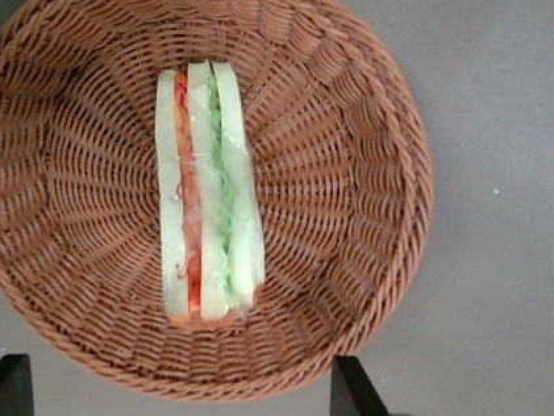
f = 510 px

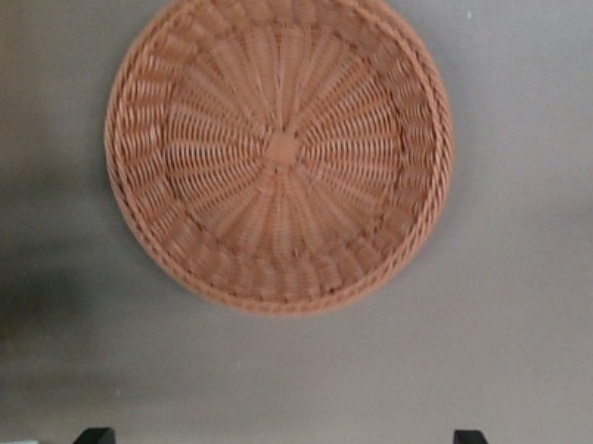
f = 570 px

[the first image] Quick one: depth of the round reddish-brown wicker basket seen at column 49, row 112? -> The distance from the camera to the round reddish-brown wicker basket seen at column 49, row 112 is 33.2 cm.
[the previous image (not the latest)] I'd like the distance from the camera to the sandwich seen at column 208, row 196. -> In camera coordinates, the sandwich seen at column 208, row 196 has a depth of 26.4 cm.
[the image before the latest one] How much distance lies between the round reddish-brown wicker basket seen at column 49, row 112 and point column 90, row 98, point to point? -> A string stretched from the round reddish-brown wicker basket seen at column 49, row 112 to point column 90, row 98 would measure 3.2 cm.
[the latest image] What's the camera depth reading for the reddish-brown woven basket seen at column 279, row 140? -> The reddish-brown woven basket seen at column 279, row 140 is at a depth of 52.2 cm.
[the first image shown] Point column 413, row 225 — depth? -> From the lens, point column 413, row 225 is about 30.5 cm away.
